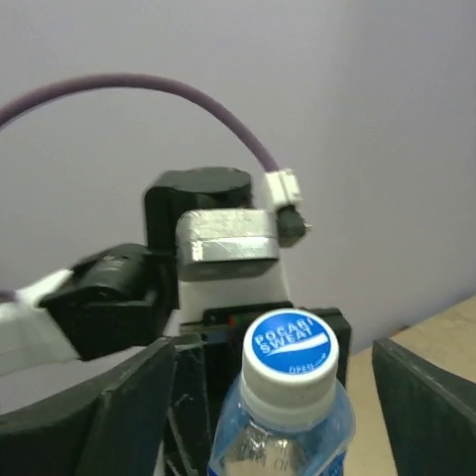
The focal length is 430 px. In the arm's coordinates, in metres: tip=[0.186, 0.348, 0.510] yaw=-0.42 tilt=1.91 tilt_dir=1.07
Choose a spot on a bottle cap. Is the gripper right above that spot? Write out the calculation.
Bottle cap: pixel (290, 346)
Spot straight below the gripper: (273, 349)
Error right in the image ≈ 0.007 m
Error up in the image ≈ -0.012 m
Image right, in the arm's axes = (cos(yaw), sin(yaw)) = (cos(-0.42), sin(-0.42)) = (0.913, -0.408)
Image up, in the arm's axes = (-sin(yaw), cos(yaw)) = (0.408, 0.913)
Move = error right × image right + error up × image up = 0.007 × (0.913, -0.408) + (-0.012) × (0.408, 0.913) = (0.001, -0.014) m
Goal = tip + move = (0.186, 0.348) + (0.001, -0.014) = (0.187, 0.334) m
Length of the move = √(0.001² + (-0.014)²) = 0.014 m
Lined up (within 0.02 m)? 0.014 < 0.02, so yes
